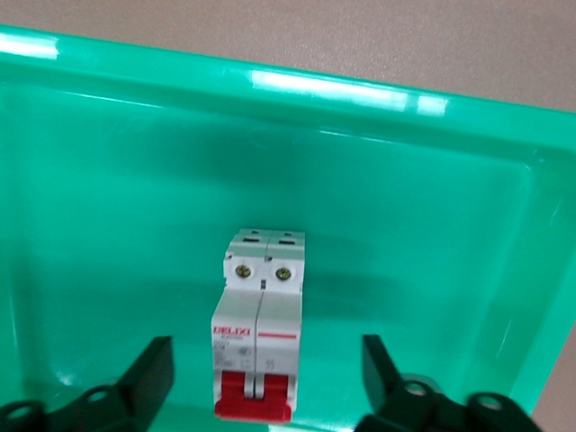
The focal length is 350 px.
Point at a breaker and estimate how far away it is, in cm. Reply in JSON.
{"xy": [259, 324], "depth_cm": 13.8}
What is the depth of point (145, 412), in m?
0.12
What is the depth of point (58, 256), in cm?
20.6
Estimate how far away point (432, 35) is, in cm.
16.1
